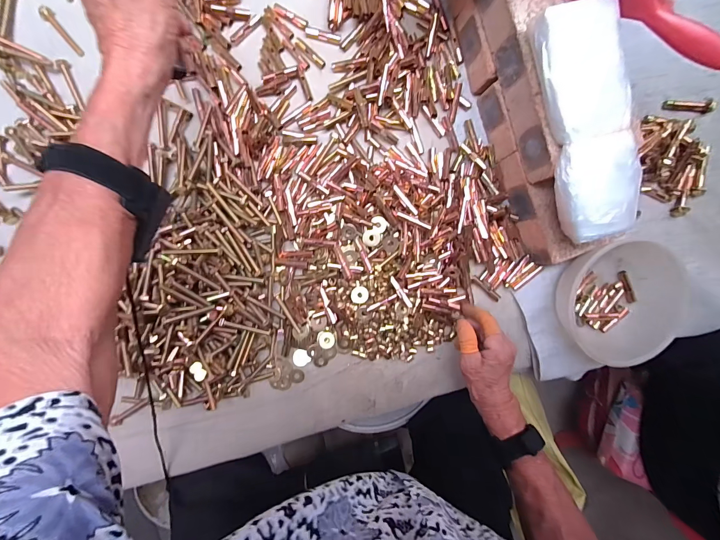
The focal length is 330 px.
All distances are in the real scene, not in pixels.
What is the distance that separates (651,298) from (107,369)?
1.951ft

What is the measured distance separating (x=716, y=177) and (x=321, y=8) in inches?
24.27

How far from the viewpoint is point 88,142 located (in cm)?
21.8

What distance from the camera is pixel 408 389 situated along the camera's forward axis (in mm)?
482

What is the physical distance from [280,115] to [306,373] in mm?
358

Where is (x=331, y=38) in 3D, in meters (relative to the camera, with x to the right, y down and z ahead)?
(-0.038, -0.315, 0.448)

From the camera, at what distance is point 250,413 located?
19.01 inches

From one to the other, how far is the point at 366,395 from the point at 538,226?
328mm

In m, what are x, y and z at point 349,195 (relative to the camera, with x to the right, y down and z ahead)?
(-0.014, -0.103, 0.455)

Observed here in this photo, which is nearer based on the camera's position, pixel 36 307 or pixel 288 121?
pixel 36 307

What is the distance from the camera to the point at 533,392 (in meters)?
0.86

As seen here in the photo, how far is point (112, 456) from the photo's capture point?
0.550 feet

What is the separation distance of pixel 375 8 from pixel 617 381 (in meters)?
0.95

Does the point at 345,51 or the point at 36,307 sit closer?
the point at 36,307

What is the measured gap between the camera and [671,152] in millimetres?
444

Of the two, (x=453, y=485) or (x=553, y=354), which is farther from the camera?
(x=453, y=485)

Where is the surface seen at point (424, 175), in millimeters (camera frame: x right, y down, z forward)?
(87, -128, 445)

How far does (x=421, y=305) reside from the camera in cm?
44.8

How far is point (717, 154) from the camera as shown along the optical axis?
481 millimetres

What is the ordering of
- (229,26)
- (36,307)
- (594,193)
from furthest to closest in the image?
(229,26) → (594,193) → (36,307)

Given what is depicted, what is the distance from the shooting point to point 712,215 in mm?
487

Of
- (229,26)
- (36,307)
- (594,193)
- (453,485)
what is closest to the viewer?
(36,307)

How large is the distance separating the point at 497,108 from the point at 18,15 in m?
0.63
